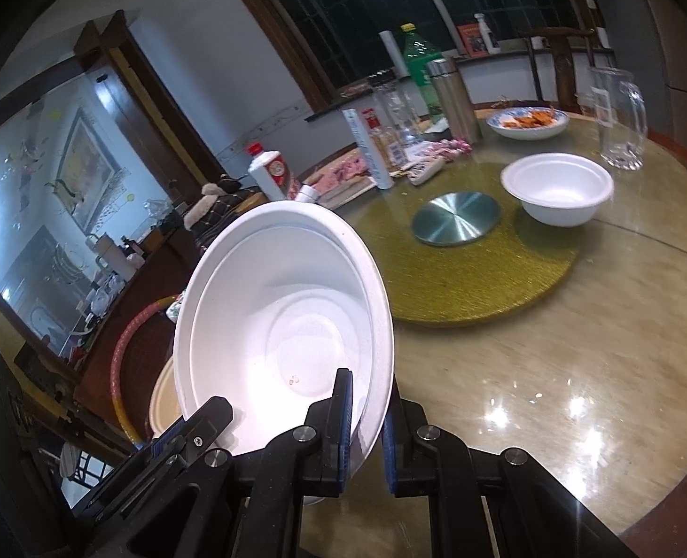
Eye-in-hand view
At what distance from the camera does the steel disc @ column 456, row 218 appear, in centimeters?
Looks like 34.6 centimeters.
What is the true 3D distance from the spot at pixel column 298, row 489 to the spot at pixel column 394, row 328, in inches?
I get 10.0 inches.
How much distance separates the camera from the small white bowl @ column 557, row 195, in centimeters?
Its depth is about 27.3 centimeters.
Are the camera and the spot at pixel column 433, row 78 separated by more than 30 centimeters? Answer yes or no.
Yes
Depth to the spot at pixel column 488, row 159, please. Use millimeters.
Maybe 434 millimeters.
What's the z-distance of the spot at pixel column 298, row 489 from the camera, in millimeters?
Depth: 59 millimeters.
